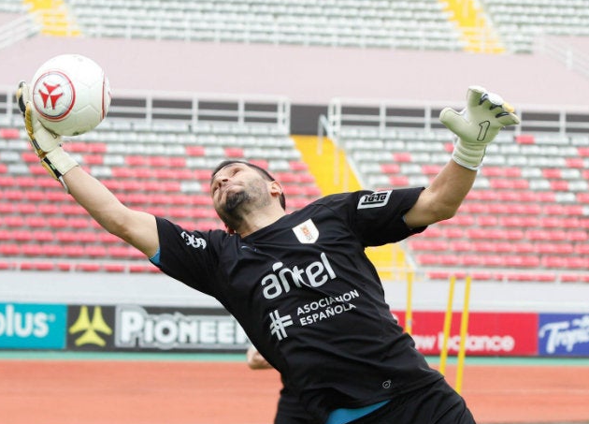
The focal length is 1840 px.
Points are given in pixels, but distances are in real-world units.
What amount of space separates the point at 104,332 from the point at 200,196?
9.10m

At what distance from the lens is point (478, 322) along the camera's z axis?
99.3 ft

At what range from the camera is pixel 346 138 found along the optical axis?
4186cm

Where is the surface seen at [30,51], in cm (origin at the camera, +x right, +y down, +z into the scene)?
(-647, -391, 4499)

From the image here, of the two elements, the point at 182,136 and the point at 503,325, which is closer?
the point at 503,325

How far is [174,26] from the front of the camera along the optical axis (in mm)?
47851

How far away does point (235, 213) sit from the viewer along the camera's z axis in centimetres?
700

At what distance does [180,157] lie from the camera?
39152 mm

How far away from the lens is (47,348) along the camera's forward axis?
94.5ft

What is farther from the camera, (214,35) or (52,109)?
(214,35)

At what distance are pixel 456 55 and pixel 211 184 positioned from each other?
4159cm

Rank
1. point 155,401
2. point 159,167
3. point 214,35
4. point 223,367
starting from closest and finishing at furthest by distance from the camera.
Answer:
point 155,401 < point 223,367 < point 159,167 < point 214,35

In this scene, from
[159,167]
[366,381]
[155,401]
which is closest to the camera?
[366,381]

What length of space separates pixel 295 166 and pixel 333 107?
20.2 feet

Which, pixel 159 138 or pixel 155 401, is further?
pixel 159 138

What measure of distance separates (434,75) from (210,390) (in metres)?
24.8

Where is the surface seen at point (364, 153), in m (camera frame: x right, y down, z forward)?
(1.55, -1.31, 40.86)

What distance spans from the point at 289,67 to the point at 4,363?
68.6 ft

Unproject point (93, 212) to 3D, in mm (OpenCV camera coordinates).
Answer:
(-742, 3, 6794)

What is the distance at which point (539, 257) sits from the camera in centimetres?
3699

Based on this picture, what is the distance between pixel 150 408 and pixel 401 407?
49.1 ft

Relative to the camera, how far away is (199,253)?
696 cm

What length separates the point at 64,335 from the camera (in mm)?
28837
